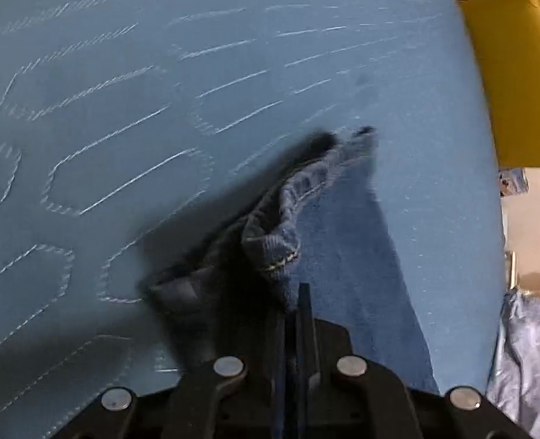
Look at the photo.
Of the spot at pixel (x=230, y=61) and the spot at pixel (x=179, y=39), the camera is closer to the spot at pixel (x=179, y=39).
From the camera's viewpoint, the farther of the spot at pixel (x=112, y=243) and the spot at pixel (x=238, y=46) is the spot at pixel (x=238, y=46).
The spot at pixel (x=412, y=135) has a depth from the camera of 36.8 cm.
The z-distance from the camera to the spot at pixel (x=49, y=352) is 9.8 cm.
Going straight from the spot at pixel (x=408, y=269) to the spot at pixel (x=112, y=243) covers 29.8 cm.
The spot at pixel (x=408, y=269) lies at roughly 34.1 cm from the camera.
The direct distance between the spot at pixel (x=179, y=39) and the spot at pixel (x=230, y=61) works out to 3.1 cm.
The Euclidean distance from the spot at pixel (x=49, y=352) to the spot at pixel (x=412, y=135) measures 38.1 cm.
